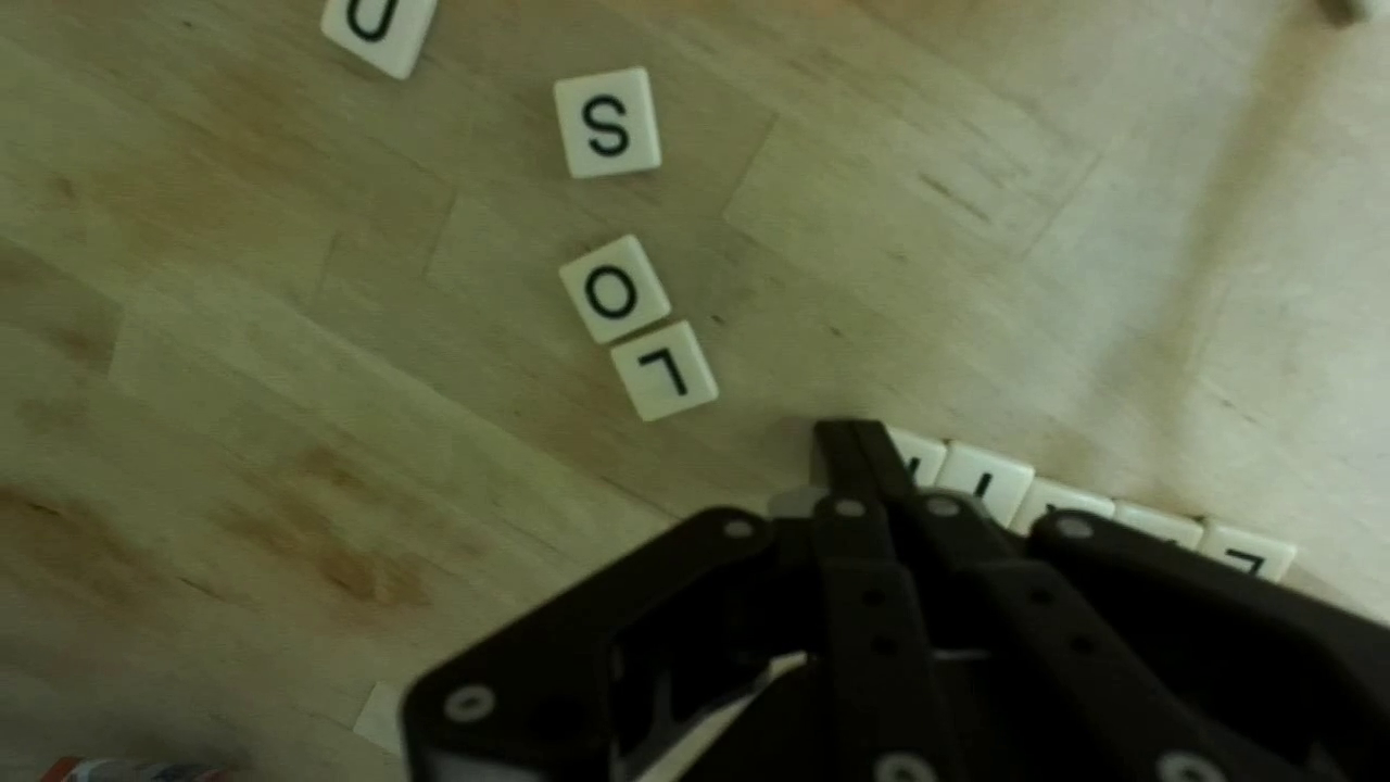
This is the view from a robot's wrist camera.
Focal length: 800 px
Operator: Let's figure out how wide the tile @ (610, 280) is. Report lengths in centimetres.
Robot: The width of the tile @ (610, 280) is 1.9 cm.
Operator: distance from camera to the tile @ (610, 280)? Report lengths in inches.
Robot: From the viewpoint of this photo, the tile @ (610, 280) is 6.6 in away.
